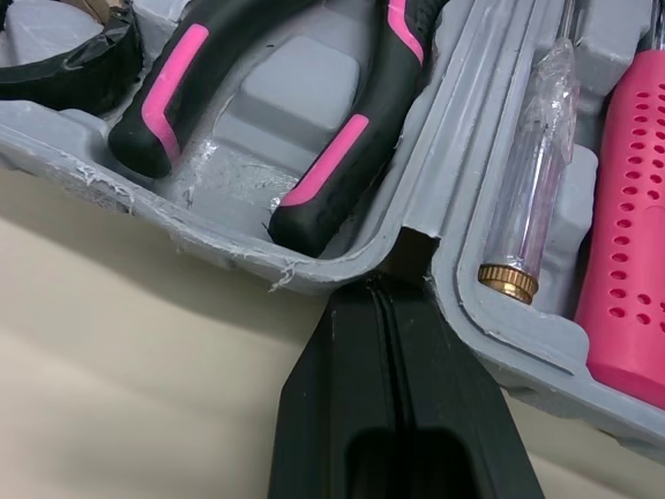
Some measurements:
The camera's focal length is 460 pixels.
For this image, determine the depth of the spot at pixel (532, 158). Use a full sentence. The depth of the spot at pixel (532, 158) is 10.5 cm.
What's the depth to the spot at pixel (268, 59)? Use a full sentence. Looking through the camera, the spot at pixel (268, 59) is about 10.7 cm away.
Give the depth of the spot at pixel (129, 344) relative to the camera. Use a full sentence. The depth of the spot at pixel (129, 344) is 8.7 cm.
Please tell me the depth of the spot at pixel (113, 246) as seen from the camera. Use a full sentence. In this image, the depth of the spot at pixel (113, 246) is roughly 9.4 cm.
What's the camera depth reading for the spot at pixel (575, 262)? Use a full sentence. Along the camera's viewing axis, the spot at pixel (575, 262) is 10.5 cm out.
